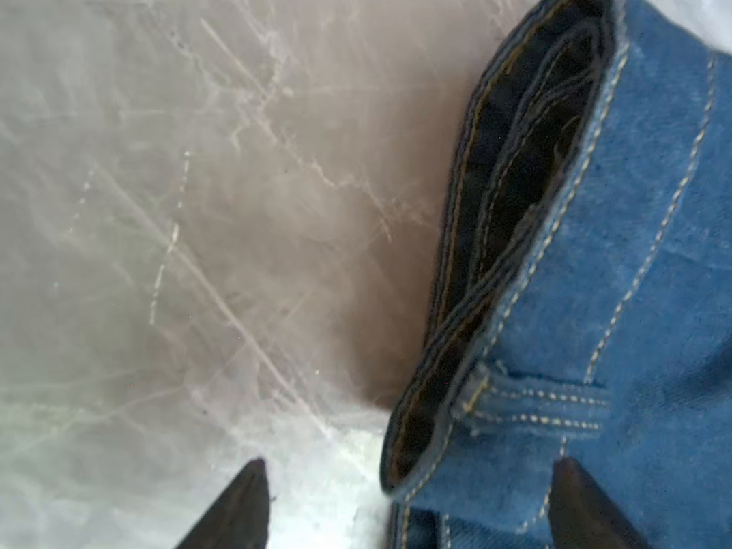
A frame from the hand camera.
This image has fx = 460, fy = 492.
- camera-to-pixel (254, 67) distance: 5 inches
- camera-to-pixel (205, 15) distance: 5 inches
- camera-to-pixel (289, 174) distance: 5 inches
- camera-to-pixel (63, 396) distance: 5 inches
